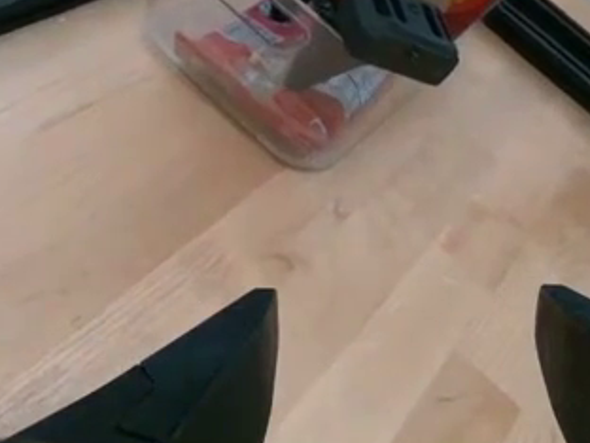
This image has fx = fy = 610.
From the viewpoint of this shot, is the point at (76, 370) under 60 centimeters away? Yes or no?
Yes.
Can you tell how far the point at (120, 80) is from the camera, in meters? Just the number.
0.355
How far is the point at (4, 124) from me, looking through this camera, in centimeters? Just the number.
31.8
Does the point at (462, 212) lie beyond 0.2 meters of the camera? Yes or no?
Yes.
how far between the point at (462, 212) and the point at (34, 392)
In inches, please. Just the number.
10.2
